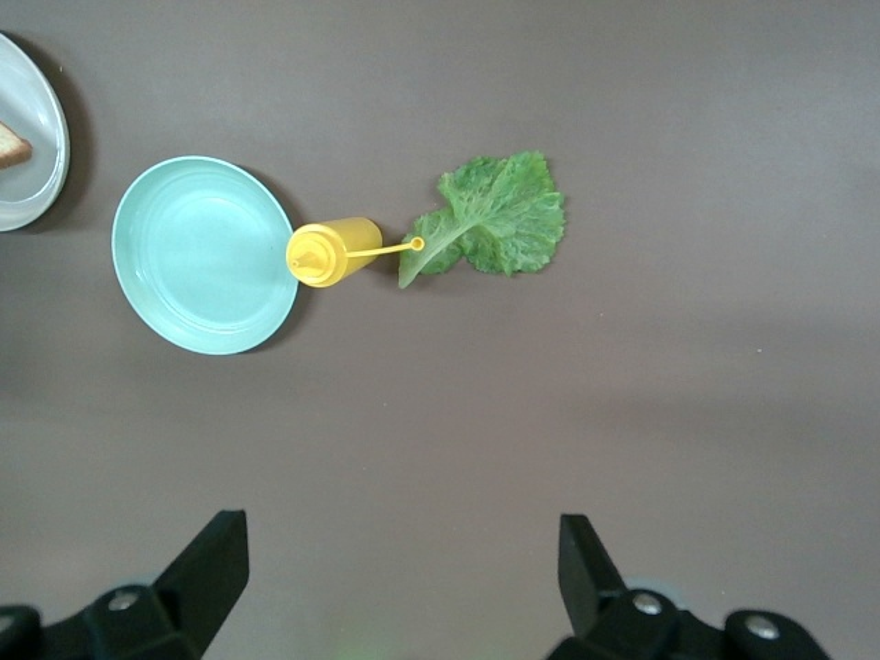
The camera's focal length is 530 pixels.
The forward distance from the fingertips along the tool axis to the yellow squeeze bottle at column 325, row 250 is 234 millimetres.
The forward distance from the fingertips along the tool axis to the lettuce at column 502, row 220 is 346 millimetres.
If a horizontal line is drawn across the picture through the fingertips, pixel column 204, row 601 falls below it.
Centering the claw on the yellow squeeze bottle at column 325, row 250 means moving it 73 millimetres left and 92 millimetres up.
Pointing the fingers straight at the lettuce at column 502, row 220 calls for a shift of 69 millimetres right and 124 millimetres up.
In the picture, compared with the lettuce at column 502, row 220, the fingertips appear lower.
